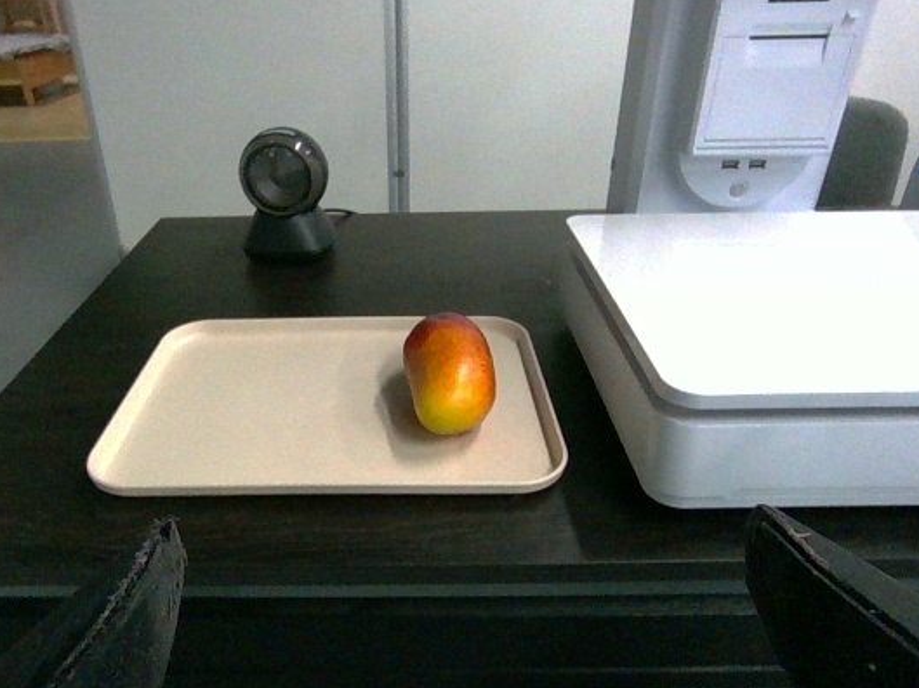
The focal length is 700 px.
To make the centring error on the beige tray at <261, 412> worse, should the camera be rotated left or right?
Right.
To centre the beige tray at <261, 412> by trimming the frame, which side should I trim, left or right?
Right.
